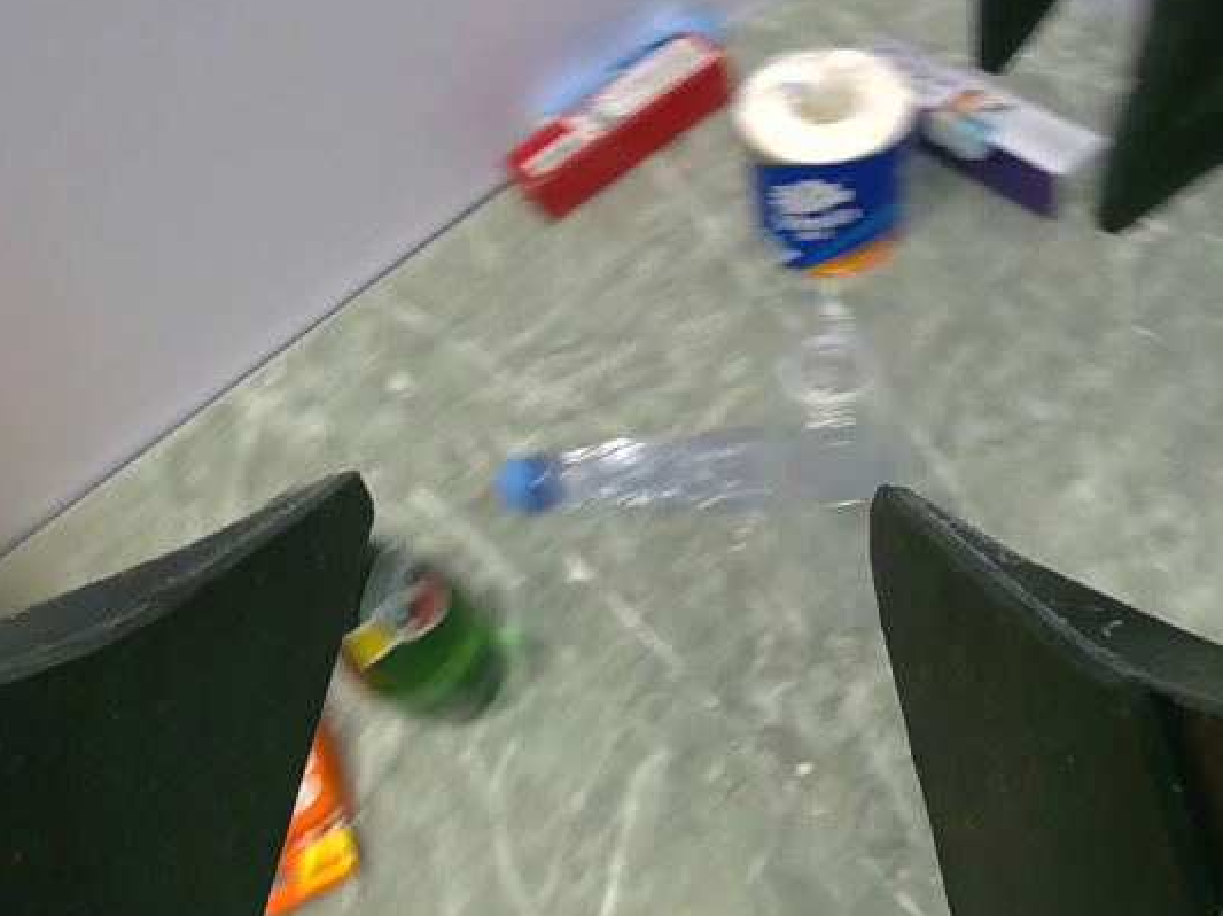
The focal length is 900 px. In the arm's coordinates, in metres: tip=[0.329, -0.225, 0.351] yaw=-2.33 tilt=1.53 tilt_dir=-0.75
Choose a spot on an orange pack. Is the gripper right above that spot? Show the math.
Orange pack: pixel (320, 852)
Spot straight below the gripper: (760, 862)
Offset right in the picture ≈ -0.214 m
Offset up in the picture ≈ 0.004 m
Picture right, in the arm's axes = (cos(yaw), sin(yaw)) = (cos(-2.33), sin(-2.33)) = (-0.688, -0.725)
Picture up, in the arm's axes = (-sin(yaw), cos(yaw)) = (0.725, -0.688)
Move = offset right * picture right + offset up * picture up = -0.214 * (-0.688, -0.725) + 0.004 * (0.725, -0.688) = (0.150, 0.152) m
Goal = tip + move = (0.329, -0.225) + (0.150, 0.152) = (0.479, -0.073) m
Length of the move = sqrt(0.150^2 + 0.152^2) = 0.214 m
Lined up (within 0.02 m)? 0.214 >= 0.02, so no
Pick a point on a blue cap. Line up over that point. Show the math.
Blue cap: pixel (524, 478)
Spot straight below the gripper: (760, 862)
Offset right in the picture ≈ -0.123 m
Offset up in the picture ≈ 0.195 m
Picture right, in the arm's axes = (cos(yaw), sin(yaw)) = (cos(-2.33), sin(-2.33)) = (-0.688, -0.725)
Picture up, in the arm's axes = (-sin(yaw), cos(yaw)) = (0.725, -0.688)
Move = offset right * picture right + offset up * picture up = -0.123 * (-0.688, -0.725) + 0.195 * (0.725, -0.688) = (0.226, -0.045) m
Goal = tip + move = (0.329, -0.225) + (0.226, -0.045) = (0.555, -0.270) m
Length of the move = sqrt(0.226^2 + (-0.045)^2) = 0.230 m
Lined up already (within 0.02 m)? 0.230 >= 0.02, so no
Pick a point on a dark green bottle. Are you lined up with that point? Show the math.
Dark green bottle: pixel (421, 646)
Spot straight below the gripper: (760, 862)
Offset right in the picture ≈ -0.140 m
Offset up in the picture ≈ 0.073 m
Picture right, in the arm's axes = (cos(yaw), sin(yaw)) = (cos(-2.33), sin(-2.33)) = (-0.688, -0.725)
Picture up, in the arm's axes = (-sin(yaw), cos(yaw)) = (0.725, -0.688)
Move = offset right * picture right + offset up * picture up = -0.140 * (-0.688, -0.725) + 0.073 * (0.725, -0.688) = (0.149, 0.051) m
Goal = tip + move = (0.329, -0.225) + (0.149, 0.051) = (0.478, -0.174) m
Length of the move = sqrt(0.149^2 + 0.051^2) = 0.157 m
Lined up (within 0.02 m)? 0.157 >= 0.02, so no
